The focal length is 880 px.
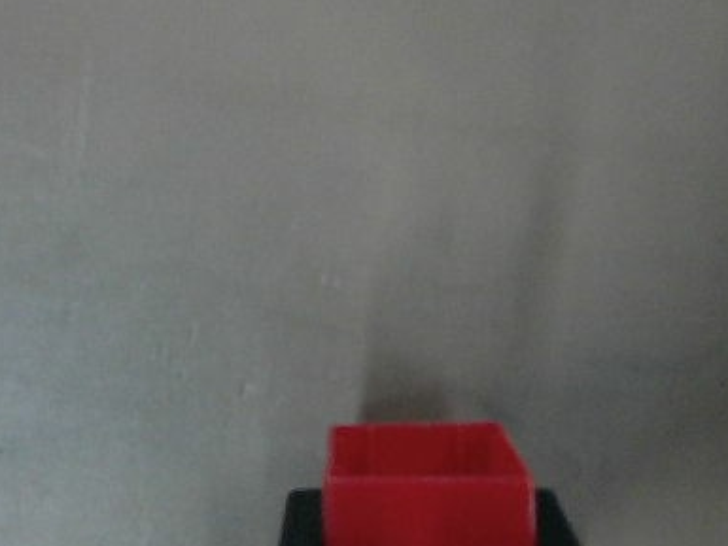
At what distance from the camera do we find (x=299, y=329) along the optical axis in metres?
0.169

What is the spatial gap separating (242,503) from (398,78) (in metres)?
0.087

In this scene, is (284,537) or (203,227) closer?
(284,537)

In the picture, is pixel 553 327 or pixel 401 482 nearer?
pixel 401 482

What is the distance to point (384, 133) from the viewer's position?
0.541ft

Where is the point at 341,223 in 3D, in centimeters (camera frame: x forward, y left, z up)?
(16.7, 0.4, 0.9)

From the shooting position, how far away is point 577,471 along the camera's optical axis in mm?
173

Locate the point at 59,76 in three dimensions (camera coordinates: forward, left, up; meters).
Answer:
(0.162, 0.057, 0.037)

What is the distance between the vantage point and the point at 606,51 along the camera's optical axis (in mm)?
165

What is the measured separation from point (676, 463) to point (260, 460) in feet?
0.265

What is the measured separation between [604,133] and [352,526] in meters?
0.087

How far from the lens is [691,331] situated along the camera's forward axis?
171 mm

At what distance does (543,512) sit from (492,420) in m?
0.027

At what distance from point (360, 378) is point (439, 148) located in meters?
0.047

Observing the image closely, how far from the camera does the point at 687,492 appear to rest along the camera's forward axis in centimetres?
17.4

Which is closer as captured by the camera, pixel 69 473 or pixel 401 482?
pixel 401 482

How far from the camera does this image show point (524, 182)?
0.547ft

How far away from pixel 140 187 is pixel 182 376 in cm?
3.7

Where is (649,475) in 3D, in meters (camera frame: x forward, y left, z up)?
(0.174, -0.055, -0.039)

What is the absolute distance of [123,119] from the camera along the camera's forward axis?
163mm

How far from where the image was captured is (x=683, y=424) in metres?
0.173
